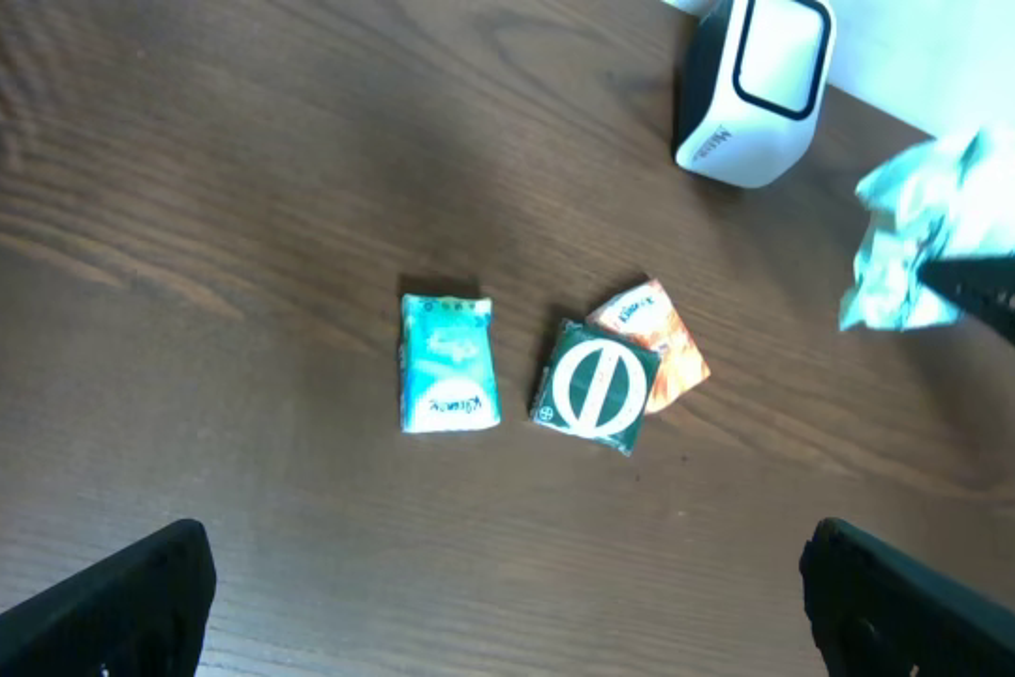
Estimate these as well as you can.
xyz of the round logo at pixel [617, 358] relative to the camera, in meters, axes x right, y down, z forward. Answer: [0.067, 0.011, 0.360]
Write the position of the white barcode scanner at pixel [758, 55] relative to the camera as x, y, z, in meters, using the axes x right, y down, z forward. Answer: [0.175, -0.195, 0.416]
